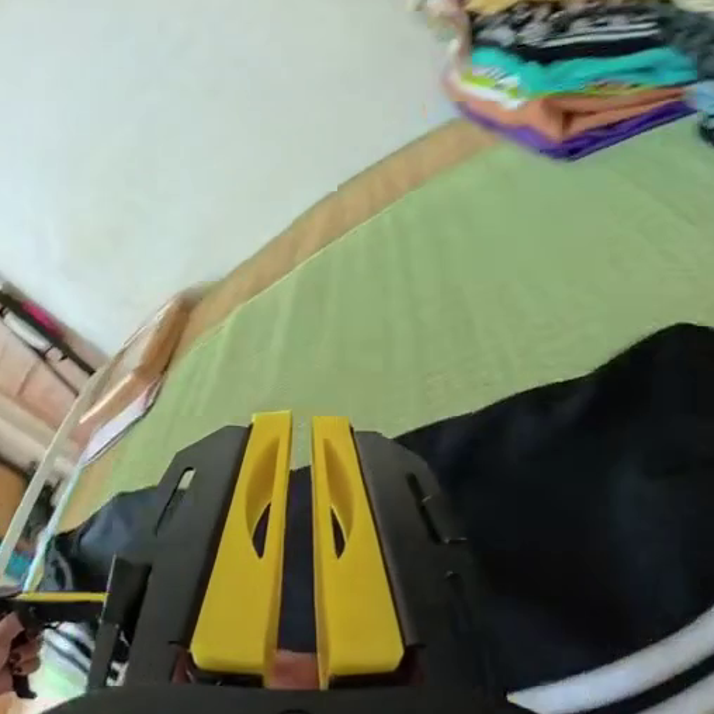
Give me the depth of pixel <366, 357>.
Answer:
Looks like 20.0 in.
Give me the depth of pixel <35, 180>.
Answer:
Looks like 39.4 in.
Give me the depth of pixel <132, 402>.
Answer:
Looks like 40.6 in.
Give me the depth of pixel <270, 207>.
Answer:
Looks like 45.3 in.
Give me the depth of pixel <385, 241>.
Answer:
Looks like 27.9 in.
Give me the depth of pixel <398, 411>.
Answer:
Looks like 16.0 in.
